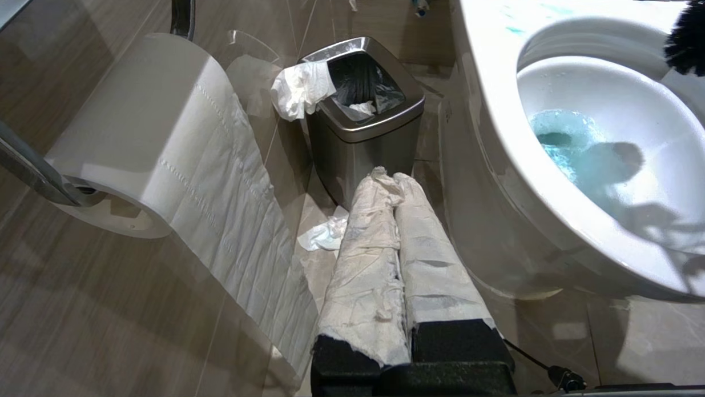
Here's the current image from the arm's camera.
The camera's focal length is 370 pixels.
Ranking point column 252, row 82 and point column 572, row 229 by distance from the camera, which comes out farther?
point column 252, row 82
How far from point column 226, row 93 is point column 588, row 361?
788 mm
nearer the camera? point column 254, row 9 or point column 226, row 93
point column 226, row 93
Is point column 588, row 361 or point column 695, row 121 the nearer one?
point column 695, row 121
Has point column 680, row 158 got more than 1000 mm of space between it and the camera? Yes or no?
no
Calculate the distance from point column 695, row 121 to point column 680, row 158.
58 mm
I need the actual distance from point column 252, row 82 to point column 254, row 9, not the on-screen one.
97 mm
